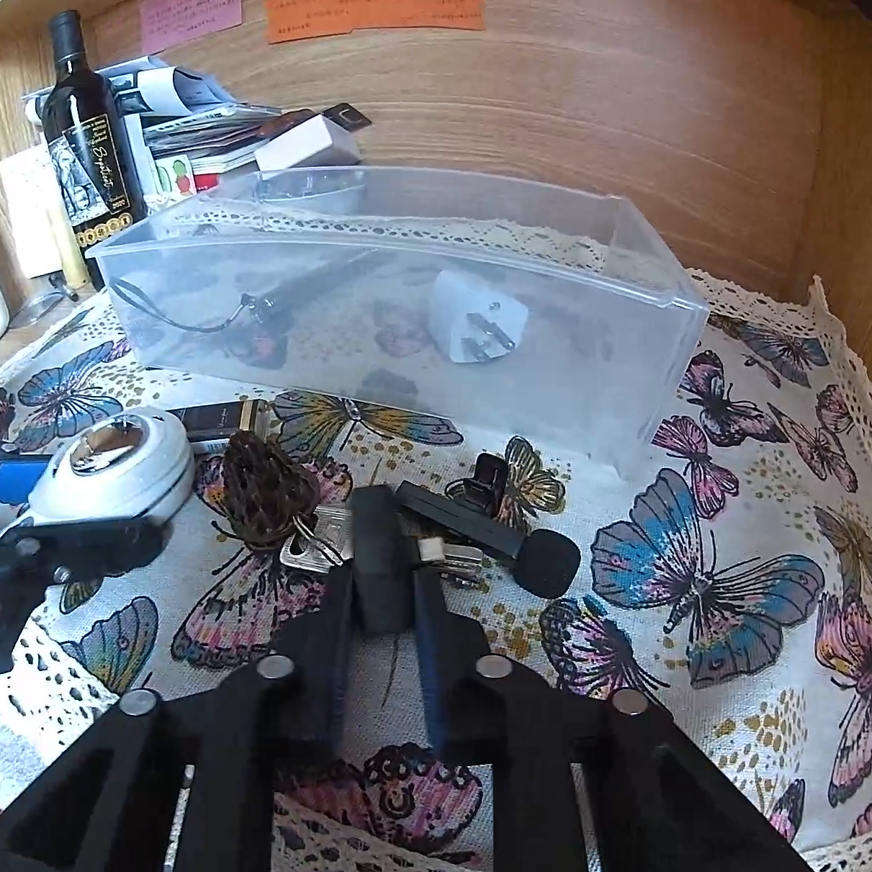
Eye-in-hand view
Horizontally in the image, the black rectangular block at (381, 567) is, relative to the wine bottle, to the right.
In the frame, the wine bottle relative to the white plug adapter is on the left.
Which way the black clip microphone moves to reach the wine bottle, left or right in the image: left.
Pushing the white plug adapter to the wine bottle moves it, in depth from the camera, farther
Along the camera's depth axis, the black rectangular block at (381, 567) relative to the wine bottle is closer.
